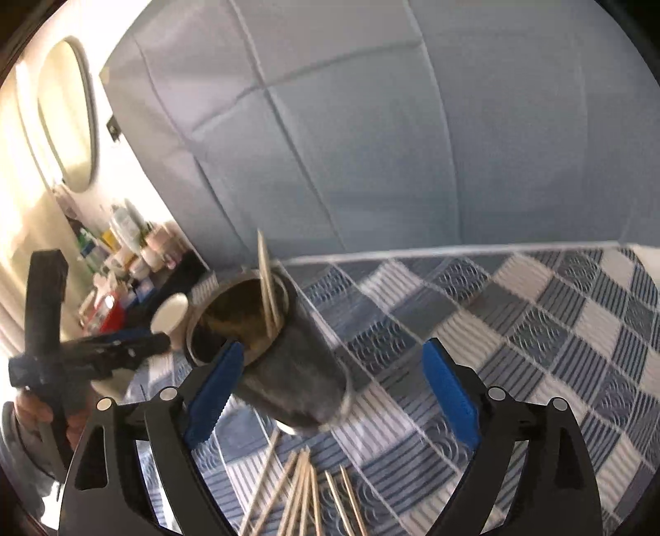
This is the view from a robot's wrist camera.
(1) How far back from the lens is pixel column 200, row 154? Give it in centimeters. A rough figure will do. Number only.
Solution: 37
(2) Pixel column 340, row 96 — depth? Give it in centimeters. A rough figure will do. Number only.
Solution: 25
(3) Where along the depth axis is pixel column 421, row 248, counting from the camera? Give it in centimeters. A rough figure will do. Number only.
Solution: 39
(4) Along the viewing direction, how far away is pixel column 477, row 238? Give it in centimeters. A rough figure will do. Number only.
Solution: 34
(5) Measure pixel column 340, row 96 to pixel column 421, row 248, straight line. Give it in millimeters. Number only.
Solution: 262
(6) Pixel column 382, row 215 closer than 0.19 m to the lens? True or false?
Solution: false
